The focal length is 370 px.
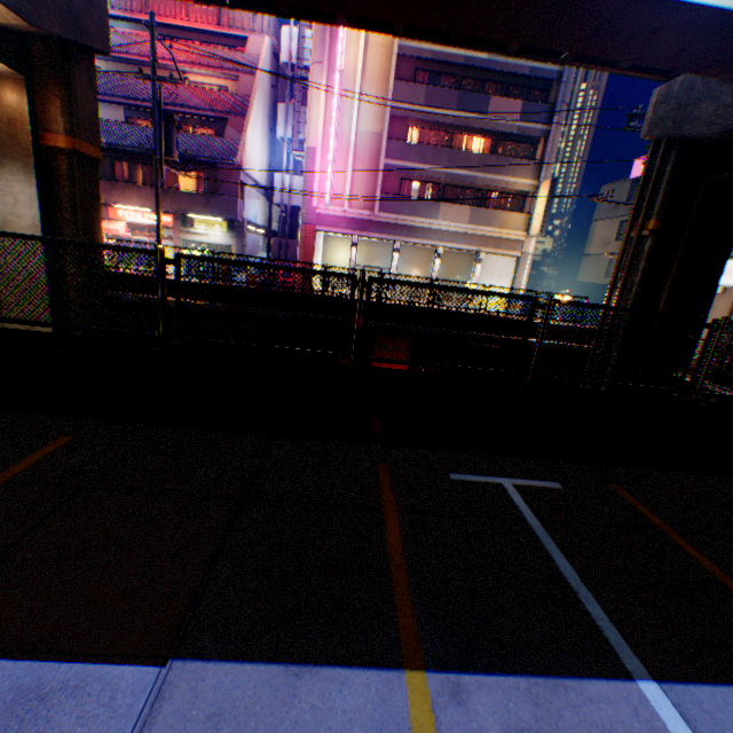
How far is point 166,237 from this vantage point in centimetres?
2464

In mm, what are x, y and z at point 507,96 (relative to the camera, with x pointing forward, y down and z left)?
(23828, -17536, -9196)

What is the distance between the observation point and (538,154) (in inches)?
957

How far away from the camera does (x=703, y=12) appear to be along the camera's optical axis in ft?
22.7

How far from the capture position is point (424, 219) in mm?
24109

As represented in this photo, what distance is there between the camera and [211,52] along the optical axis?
2472 centimetres

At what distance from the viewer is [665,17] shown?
7191 millimetres

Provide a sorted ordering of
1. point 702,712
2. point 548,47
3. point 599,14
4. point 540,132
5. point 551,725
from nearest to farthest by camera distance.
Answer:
point 551,725 < point 702,712 < point 599,14 < point 548,47 < point 540,132

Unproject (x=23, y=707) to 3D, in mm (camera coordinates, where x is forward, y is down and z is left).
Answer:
(1846, 1716, 1727)

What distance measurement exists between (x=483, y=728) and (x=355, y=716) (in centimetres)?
70

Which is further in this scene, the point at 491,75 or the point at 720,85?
the point at 491,75

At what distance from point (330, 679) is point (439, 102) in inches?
1077

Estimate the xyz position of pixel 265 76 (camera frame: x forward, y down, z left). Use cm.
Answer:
(2545, -2016, 704)

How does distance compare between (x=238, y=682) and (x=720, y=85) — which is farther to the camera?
(x=720, y=85)

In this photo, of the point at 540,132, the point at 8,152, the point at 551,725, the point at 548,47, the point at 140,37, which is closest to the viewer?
the point at 551,725

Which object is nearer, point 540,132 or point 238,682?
point 238,682

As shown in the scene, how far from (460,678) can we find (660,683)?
1316 mm

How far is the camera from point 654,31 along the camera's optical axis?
7.60 m

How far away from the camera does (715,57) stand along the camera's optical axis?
8.16 metres

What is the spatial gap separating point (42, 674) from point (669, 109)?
1780 cm

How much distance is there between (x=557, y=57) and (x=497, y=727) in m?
15.9

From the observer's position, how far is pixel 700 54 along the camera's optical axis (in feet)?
26.6

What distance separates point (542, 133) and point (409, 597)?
28.2 m
